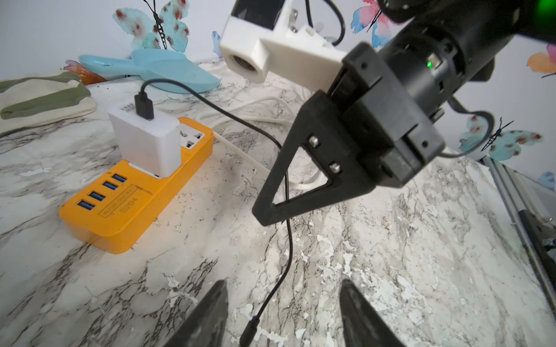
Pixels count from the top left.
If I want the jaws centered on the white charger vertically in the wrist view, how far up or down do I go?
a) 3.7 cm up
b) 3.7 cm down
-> a
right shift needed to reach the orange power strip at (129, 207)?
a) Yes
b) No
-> b
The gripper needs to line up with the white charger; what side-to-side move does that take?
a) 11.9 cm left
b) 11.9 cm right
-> a
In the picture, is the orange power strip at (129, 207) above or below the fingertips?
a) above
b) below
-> a
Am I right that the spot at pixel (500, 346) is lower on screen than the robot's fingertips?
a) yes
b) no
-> a
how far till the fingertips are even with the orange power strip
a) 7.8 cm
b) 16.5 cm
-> a
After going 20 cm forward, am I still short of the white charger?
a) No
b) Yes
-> a
